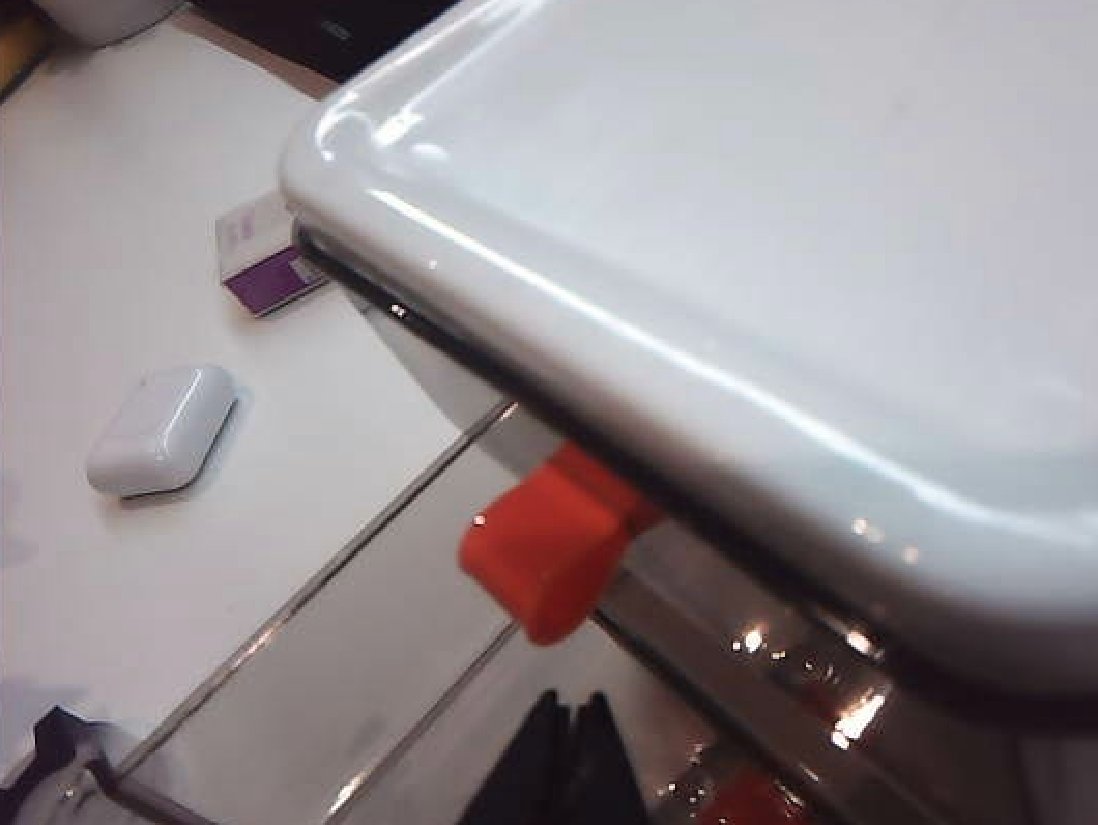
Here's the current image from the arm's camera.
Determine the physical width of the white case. About 6cm.
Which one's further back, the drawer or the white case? The white case.
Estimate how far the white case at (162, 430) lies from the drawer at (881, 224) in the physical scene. About 33cm.
